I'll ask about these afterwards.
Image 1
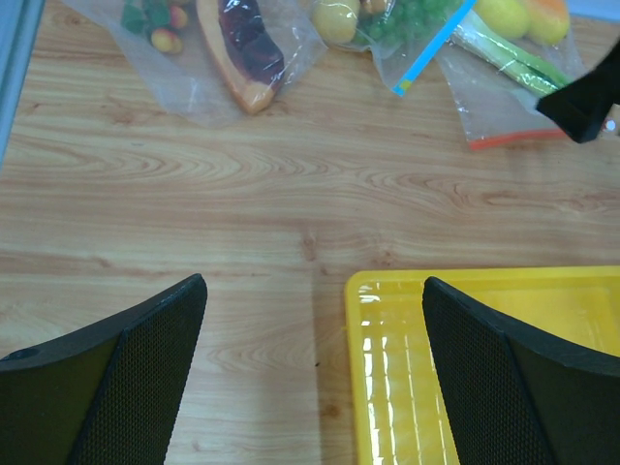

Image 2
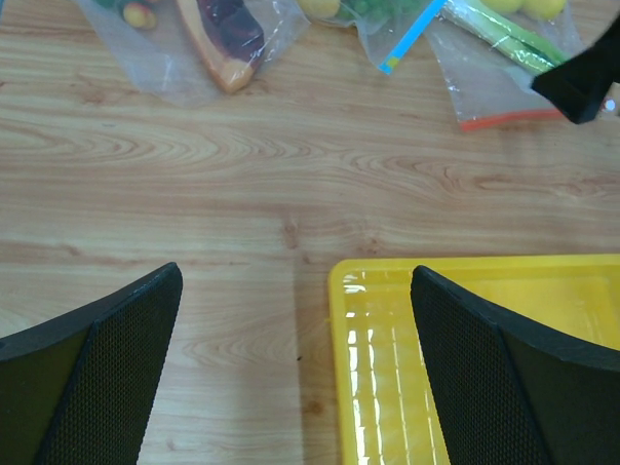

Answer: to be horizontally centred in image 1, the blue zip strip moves left.
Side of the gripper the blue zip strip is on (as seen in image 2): right
